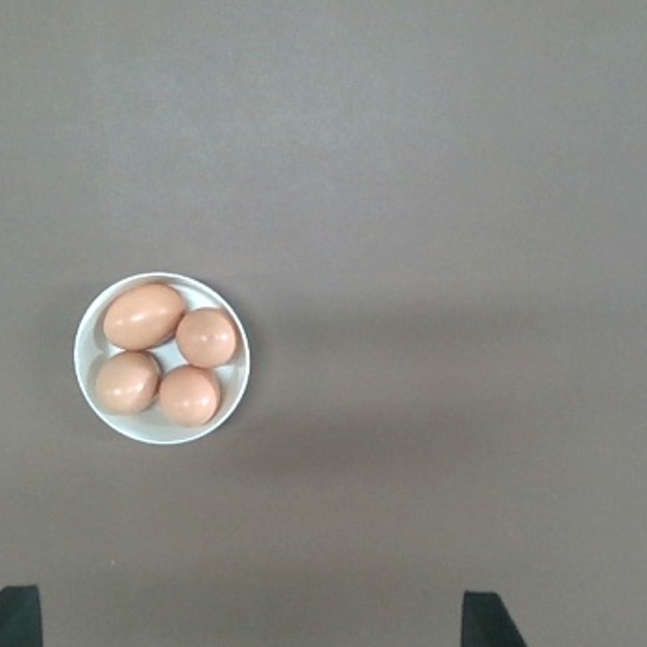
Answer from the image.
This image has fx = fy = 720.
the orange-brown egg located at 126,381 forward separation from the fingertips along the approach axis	324 mm
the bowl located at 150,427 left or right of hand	Left
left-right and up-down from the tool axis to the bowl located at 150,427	94 mm to the left, 36 mm down
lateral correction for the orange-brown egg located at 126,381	107 mm to the left
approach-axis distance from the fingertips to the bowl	334 mm
